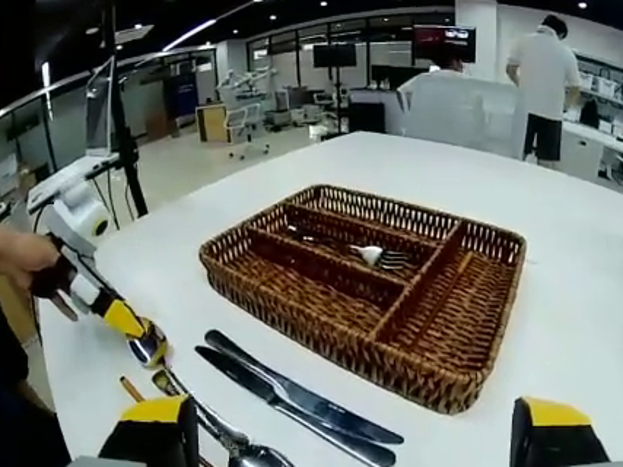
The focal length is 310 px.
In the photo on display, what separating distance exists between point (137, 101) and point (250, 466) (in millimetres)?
6736

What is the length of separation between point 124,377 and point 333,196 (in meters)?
0.410

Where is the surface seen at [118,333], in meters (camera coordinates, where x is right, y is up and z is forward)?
(-0.253, -0.119, 0.326)

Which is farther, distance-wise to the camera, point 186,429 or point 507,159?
point 507,159

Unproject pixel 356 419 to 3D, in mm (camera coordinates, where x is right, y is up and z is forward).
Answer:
(33, -149, 213)

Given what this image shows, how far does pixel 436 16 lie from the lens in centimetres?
389.7

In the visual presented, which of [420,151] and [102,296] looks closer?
[102,296]

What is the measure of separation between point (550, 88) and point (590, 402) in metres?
2.324

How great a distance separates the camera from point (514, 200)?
0.548 metres

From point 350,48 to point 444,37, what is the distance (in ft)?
5.173

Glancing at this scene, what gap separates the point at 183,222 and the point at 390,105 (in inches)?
151.36

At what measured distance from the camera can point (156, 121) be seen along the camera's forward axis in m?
5.585

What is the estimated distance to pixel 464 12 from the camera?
363.7 centimetres

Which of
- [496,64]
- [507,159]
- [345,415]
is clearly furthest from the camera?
[496,64]

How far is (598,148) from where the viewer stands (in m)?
1.534

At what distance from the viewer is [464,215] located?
1.640ft

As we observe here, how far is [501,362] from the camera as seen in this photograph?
0.767 ft

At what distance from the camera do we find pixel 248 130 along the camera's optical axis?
4229 millimetres

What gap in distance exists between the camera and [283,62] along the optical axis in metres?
5.693

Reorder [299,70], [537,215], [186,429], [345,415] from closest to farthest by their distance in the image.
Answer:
1. [186,429]
2. [345,415]
3. [537,215]
4. [299,70]

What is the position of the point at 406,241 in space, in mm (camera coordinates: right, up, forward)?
(114, -9, 361)

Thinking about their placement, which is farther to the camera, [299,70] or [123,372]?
[299,70]

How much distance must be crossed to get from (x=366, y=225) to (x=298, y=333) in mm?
174
